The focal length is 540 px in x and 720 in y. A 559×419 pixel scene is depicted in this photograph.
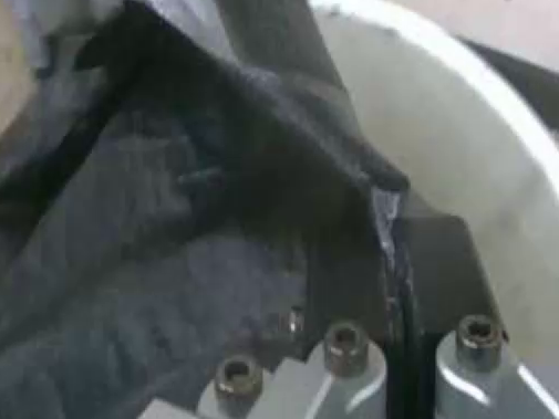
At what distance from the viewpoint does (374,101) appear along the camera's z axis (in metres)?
0.264

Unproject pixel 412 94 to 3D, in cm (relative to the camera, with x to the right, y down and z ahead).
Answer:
(6.4, -4.1, 25.0)

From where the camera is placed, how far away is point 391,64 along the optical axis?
0.248 meters

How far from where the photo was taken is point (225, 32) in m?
0.138

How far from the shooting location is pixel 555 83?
1.606ft

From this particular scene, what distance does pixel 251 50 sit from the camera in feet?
0.454

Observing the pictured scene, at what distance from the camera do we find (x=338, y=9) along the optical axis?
0.802 ft

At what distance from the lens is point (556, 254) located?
0.216 metres

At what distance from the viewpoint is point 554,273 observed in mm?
220

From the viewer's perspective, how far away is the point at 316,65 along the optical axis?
143 millimetres
